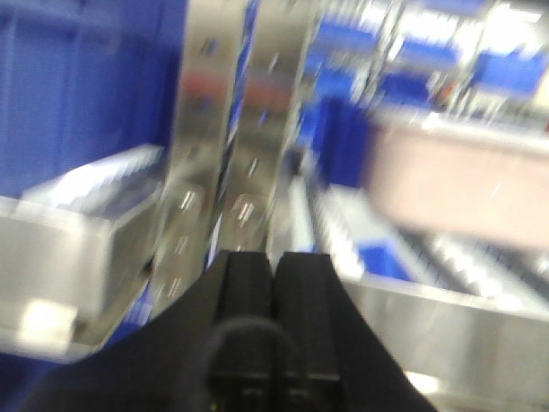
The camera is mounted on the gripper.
From where this photo was taken, how far away is pixel (x=164, y=252)? I need it in m. -> 0.441 meters
Pixel (x=453, y=209) is how far from the camera? I need it in m. -> 0.584 meters
distance from pixel (x=164, y=252) to pixel (x=247, y=381)? I need it in m. -> 0.387 meters
Distance of pixel (x=75, y=338) from camera < 0.6 meters? Answer yes or no. -> yes
